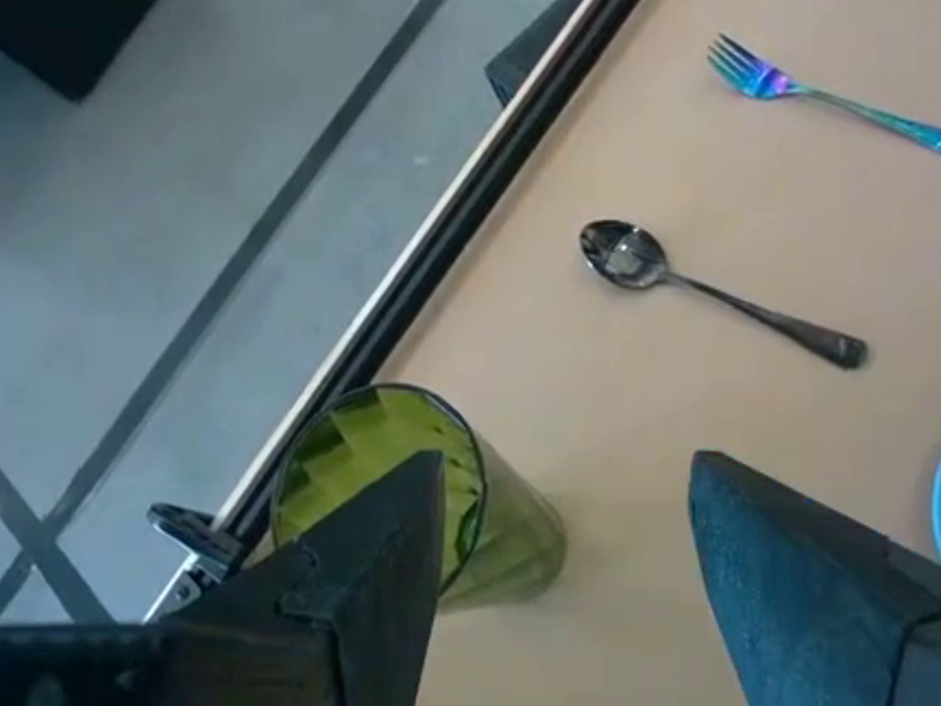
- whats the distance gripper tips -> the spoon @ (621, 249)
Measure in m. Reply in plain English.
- 0.327 meters in a straight line.
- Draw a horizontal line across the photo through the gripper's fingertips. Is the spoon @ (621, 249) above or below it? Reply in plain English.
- The spoon @ (621, 249) appears above the gripper's fingertips in the photo.
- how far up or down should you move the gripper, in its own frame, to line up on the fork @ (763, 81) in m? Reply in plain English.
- Jog 0.068 meters up.
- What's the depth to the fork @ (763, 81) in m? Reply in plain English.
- Estimated at 0.445 meters.
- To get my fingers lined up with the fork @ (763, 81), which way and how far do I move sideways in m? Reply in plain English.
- From here, 0.152 meters to the right.
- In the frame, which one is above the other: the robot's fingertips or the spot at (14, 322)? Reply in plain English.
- The spot at (14, 322) appears above the robot's fingertips in the frame.
